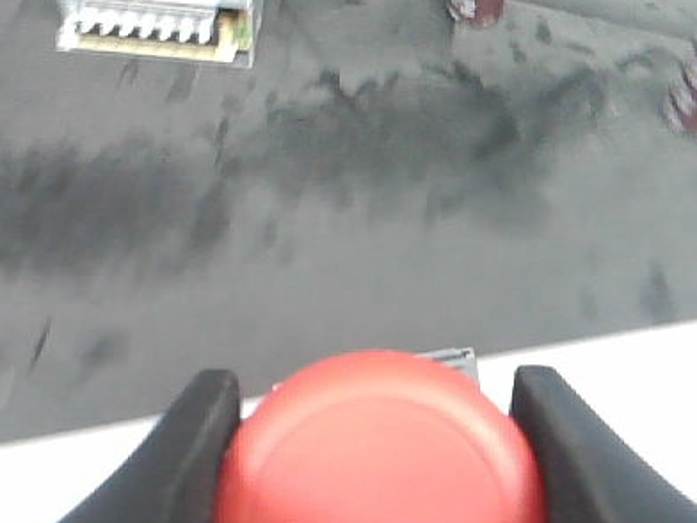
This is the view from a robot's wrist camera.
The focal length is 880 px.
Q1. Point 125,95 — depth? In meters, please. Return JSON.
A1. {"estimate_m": 0.430}

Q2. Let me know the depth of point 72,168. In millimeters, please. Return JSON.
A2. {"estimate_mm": 402}

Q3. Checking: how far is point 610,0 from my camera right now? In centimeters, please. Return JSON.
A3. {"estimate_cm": 48.6}

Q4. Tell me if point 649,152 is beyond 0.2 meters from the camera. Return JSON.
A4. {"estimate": true}

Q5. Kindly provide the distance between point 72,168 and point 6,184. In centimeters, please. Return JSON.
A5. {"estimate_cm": 2.8}

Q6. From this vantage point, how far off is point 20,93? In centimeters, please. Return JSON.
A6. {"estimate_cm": 42.7}

